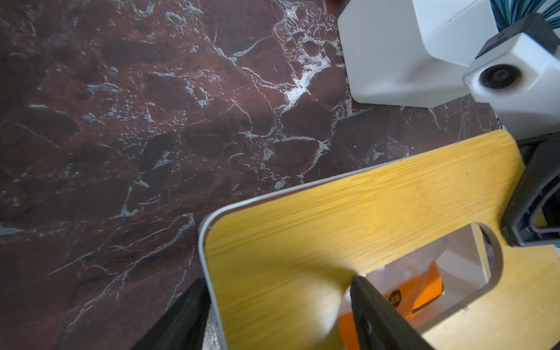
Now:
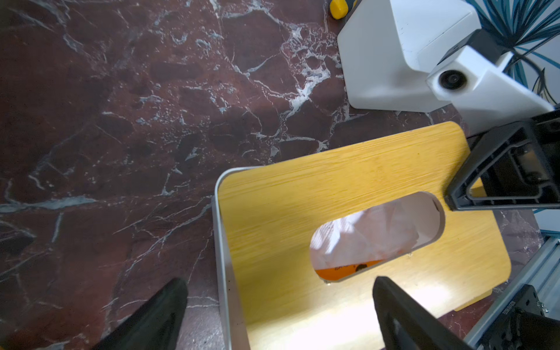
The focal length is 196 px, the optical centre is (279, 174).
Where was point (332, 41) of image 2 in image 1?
[331, 25]
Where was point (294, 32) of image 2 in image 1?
[289, 11]
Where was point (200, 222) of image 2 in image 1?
[175, 249]
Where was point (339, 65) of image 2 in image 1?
[340, 52]
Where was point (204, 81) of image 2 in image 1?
[177, 66]
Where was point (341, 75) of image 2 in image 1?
[342, 64]
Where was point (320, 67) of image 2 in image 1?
[319, 54]
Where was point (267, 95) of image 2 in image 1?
[257, 86]
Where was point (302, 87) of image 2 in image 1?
[299, 76]
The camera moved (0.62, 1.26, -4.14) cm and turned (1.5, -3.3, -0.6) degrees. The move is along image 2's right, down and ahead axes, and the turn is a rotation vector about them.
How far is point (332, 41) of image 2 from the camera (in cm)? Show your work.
Match in image 1: (331, 25)
Lens distortion: small, but non-square pixels can throw off triangulation
Depth ≈ 31.5 cm
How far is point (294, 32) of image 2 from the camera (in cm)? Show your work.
Match in image 1: (289, 11)
Lens distortion: small, but non-square pixels can throw off triangulation
Depth ≈ 28.8 cm
